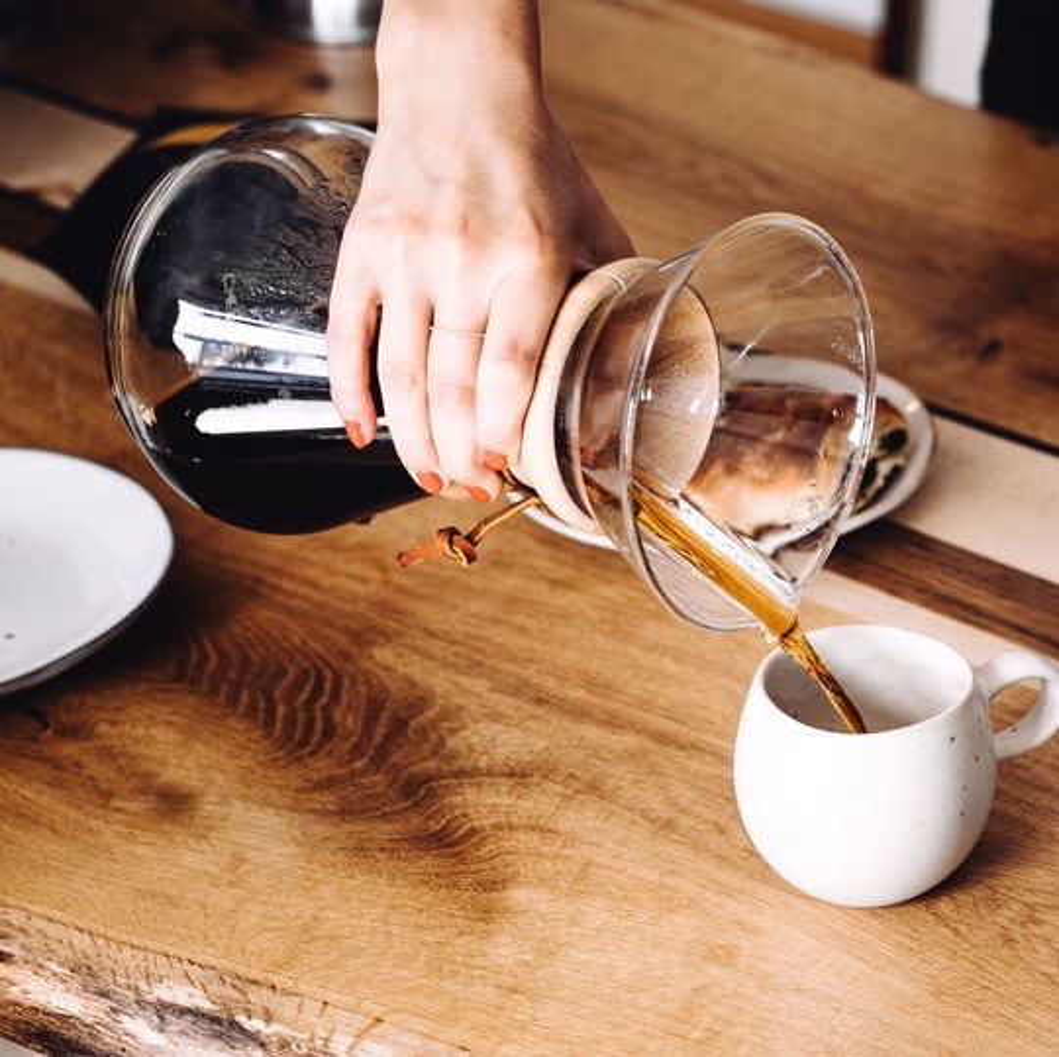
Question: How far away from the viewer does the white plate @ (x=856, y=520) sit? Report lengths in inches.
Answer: 35.5 in.

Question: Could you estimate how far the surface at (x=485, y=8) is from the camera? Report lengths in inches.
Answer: 33.8 in.

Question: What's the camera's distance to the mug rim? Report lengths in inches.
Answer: 30.9 in.

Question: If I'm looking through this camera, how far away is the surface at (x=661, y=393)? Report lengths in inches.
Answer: 30.4 in.

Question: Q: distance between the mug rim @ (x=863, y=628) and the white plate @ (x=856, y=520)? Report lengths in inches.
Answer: 4.8 in.

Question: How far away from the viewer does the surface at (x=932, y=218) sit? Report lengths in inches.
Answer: 43.5 in.

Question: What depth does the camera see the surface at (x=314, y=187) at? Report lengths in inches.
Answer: 32.4 in.

